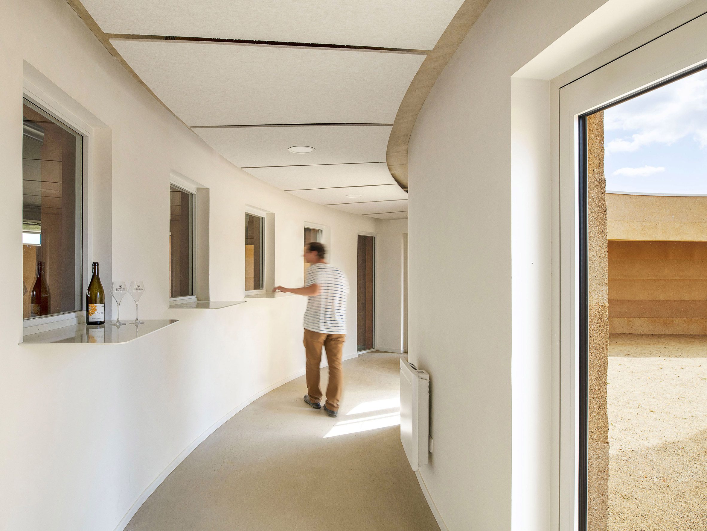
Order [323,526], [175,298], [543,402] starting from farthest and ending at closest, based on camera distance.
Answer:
[175,298] > [323,526] > [543,402]

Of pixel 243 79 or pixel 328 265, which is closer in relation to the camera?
pixel 243 79

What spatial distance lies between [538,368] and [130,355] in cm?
203

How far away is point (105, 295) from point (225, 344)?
181cm

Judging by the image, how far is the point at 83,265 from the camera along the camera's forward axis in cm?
212

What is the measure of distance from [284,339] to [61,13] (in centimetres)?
409

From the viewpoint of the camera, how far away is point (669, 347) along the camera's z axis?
1108mm

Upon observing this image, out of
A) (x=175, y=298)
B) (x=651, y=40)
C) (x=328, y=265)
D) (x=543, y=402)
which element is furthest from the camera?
(x=328, y=265)

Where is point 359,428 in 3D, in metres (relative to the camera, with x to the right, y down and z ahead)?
(0.05, 1.42, 3.80)

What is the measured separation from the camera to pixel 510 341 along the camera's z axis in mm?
1429

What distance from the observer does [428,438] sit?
2506 mm

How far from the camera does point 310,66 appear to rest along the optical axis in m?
1.93

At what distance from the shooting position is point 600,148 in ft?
4.20

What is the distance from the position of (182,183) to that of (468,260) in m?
2.42

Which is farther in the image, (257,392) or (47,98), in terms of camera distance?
(257,392)

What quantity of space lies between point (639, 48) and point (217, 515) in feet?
9.11

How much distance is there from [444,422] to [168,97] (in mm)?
2223

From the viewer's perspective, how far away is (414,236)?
3.01m

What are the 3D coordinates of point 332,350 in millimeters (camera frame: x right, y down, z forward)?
(-205, 840, 4281)

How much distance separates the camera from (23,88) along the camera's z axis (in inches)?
64.6

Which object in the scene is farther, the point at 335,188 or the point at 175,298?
the point at 335,188

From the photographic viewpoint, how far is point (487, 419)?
1.62 m

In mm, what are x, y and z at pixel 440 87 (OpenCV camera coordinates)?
(439, -893, 2180)
